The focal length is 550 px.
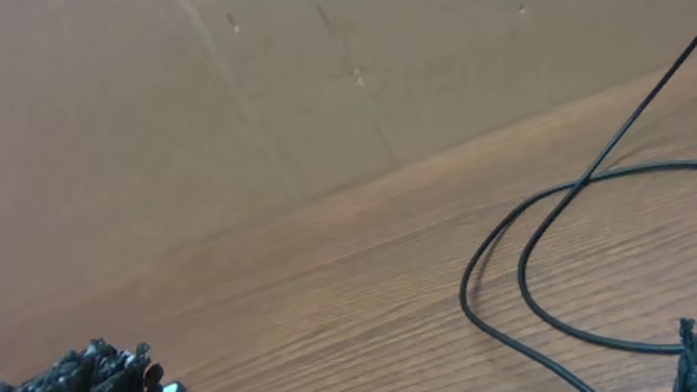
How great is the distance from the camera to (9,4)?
2.176 ft

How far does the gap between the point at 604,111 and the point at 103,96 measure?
57.8 centimetres

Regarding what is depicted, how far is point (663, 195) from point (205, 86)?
1.652 feet

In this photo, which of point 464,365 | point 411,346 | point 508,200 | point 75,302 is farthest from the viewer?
point 75,302

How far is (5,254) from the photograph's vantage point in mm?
867

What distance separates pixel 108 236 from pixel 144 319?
0.204 m

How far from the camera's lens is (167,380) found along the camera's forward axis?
0.516m

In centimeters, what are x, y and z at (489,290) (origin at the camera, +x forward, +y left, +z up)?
(39.3, -10.3, -6.8)

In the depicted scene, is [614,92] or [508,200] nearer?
[508,200]

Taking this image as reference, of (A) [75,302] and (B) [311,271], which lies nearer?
(B) [311,271]

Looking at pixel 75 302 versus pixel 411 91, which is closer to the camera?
pixel 411 91

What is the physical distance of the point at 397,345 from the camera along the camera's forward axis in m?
0.397

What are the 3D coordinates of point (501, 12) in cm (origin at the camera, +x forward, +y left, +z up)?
(55.0, -15.9, 19.0)

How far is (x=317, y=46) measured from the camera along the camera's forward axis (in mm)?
612

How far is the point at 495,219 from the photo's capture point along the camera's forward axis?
465 mm

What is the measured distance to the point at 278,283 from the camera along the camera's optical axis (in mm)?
565

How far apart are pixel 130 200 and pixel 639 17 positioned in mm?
659

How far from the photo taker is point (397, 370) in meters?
0.375

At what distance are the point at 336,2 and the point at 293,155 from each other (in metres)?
0.194

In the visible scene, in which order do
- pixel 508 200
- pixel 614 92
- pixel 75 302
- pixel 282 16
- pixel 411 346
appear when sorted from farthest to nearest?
pixel 75 302 → pixel 282 16 → pixel 614 92 → pixel 508 200 → pixel 411 346

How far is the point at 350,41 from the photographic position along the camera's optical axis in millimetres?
601

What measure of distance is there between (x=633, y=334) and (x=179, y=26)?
0.553 metres

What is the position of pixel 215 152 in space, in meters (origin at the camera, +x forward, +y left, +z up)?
(0.706, 0.162, 0.055)
